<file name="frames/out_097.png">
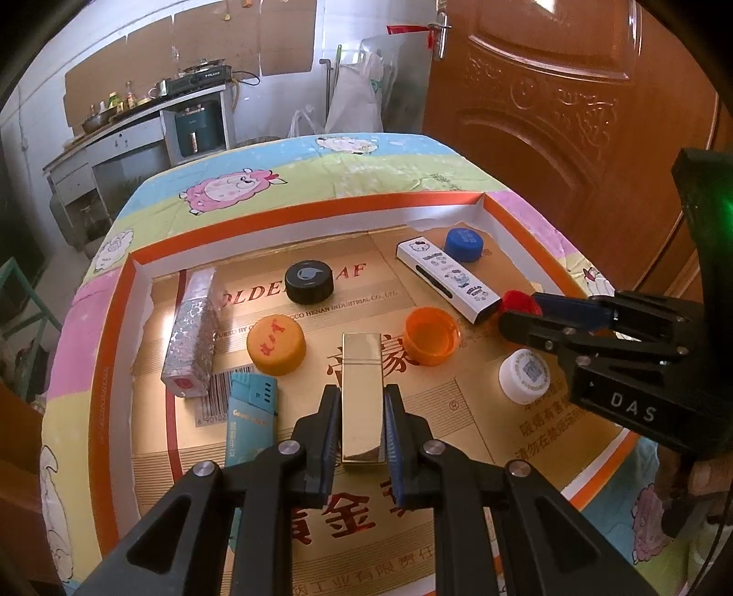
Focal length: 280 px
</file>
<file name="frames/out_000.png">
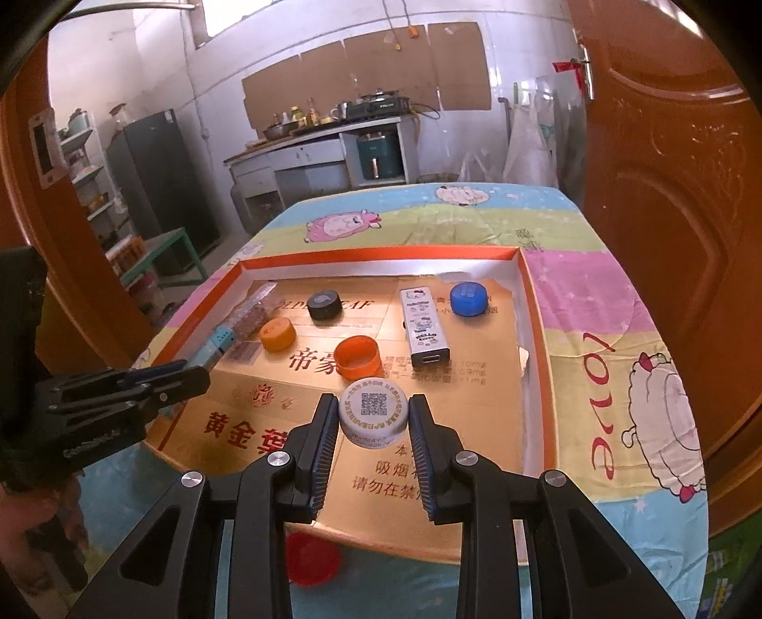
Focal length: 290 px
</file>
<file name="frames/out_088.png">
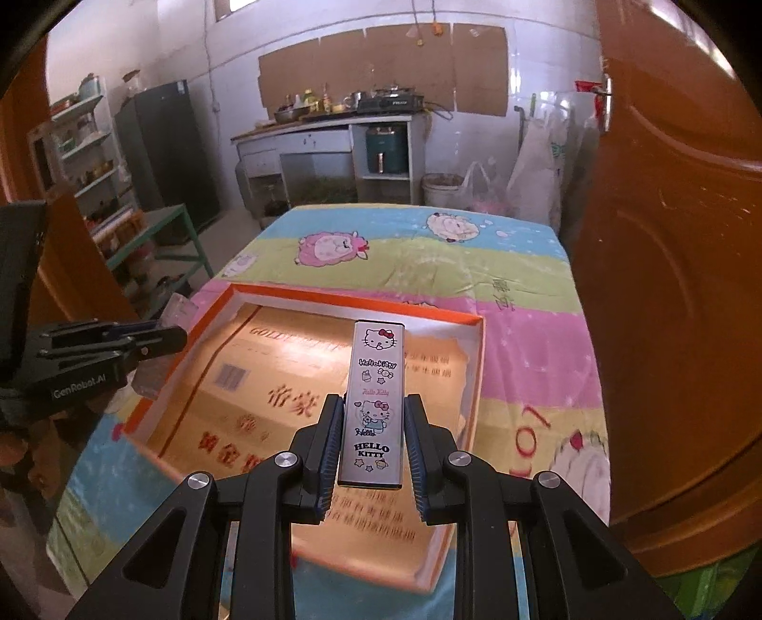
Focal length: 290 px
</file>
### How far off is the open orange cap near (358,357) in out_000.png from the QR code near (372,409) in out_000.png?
79 millimetres

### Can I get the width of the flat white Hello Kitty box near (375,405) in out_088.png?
I'd put it at 23 millimetres.

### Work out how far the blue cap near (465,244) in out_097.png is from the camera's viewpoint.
The depth is 194 millimetres.

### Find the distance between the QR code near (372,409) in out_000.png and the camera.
The camera is 116 millimetres from the QR code near (372,409) in out_000.png.

